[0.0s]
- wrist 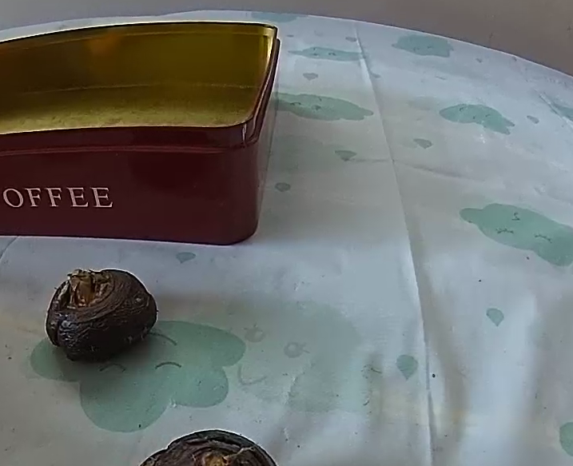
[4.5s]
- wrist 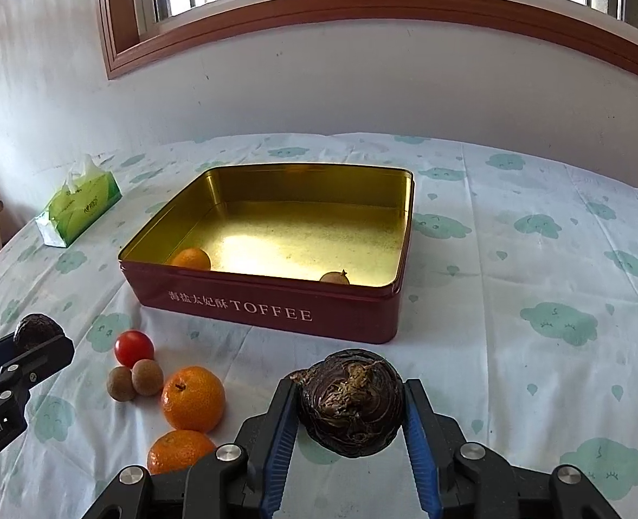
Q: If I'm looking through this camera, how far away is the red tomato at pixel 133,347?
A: about 8.2 inches
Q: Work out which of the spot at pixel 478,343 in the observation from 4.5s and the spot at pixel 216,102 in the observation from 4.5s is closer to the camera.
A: the spot at pixel 478,343 in the observation from 4.5s
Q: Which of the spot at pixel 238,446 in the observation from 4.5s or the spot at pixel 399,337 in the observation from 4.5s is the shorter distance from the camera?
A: the spot at pixel 238,446 in the observation from 4.5s
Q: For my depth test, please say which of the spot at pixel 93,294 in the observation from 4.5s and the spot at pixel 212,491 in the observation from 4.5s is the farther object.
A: the spot at pixel 93,294 in the observation from 4.5s
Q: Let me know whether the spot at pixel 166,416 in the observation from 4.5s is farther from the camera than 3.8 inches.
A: yes
